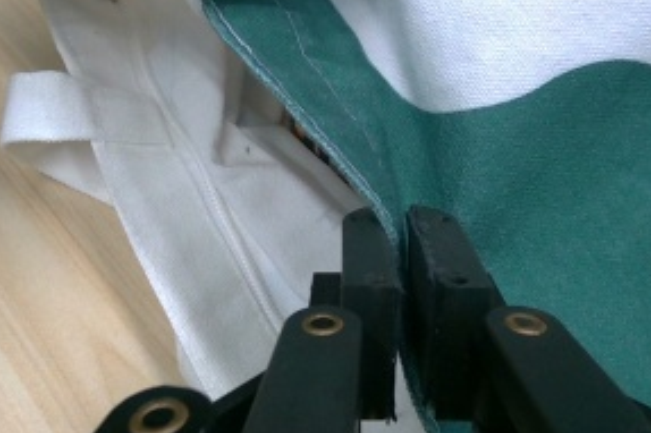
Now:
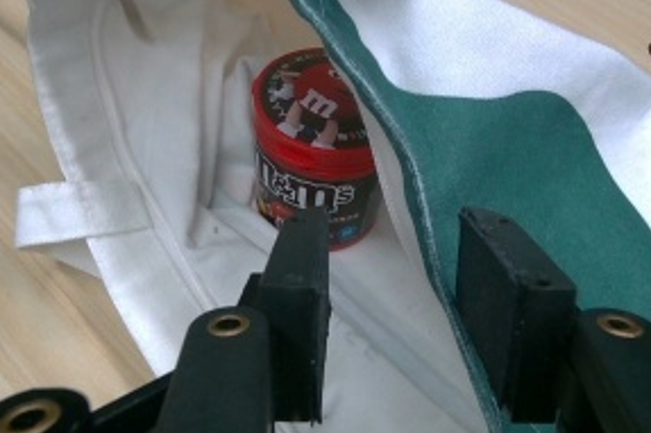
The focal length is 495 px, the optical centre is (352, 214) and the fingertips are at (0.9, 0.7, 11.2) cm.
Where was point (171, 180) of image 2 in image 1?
[195, 96]
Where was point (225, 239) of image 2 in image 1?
[258, 160]
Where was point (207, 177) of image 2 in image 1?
[235, 93]
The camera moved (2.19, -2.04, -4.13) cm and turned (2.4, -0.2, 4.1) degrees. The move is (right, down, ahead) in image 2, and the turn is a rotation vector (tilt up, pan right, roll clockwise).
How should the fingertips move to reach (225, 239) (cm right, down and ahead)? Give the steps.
In image 1: (258, 160)
Lens distortion: small
Without the rotation = (258, 160) rotated by (-2.4, 0.2, -4.1) degrees = (257, 188)
Shift in y = 188 - 239 = -51 px
Pixels from centre = 188 - 214 = -26 px
Depth = (focal length * move down - pixels from centre * move ahead) / shift = (495 * (-2.04) - (-26) * (-4.13)) / (-51) = (-1009.8 - 107.38) / (-51) = -1117.18 / (-51) = 21.9 cm
Right of the camera = (x - centre x) * depth / focal length = (225 - 352) * 21.9 / 495 = -5.6 cm
Down from the camera = (y - centre y) * depth / focal length = (239 - 214) * 21.9 / 495 = 1.1 cm
Offset = (right, down, depth) - fingertips = (-5.6, 1.1, 21.9) - (0.9, 0.7, 11.2) = (-6.5, 0.4, 10.7) cm
Would closing now pinch that exact spot? no
